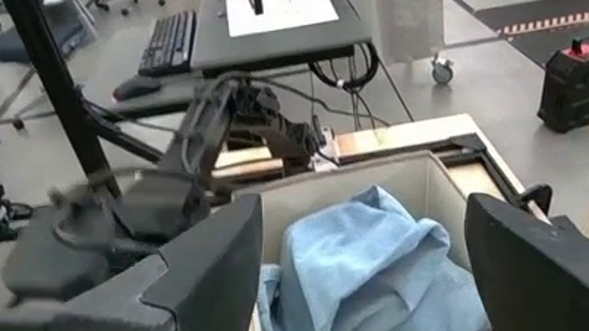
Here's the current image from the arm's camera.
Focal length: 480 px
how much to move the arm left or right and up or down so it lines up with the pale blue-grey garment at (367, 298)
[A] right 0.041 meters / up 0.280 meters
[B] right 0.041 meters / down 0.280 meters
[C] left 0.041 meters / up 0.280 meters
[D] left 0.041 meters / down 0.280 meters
[B] right 0.041 meters / down 0.280 meters
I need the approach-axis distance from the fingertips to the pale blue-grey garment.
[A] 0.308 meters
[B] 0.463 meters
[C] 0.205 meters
[A] 0.308 meters
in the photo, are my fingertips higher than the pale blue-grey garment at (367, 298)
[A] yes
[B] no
[A] yes
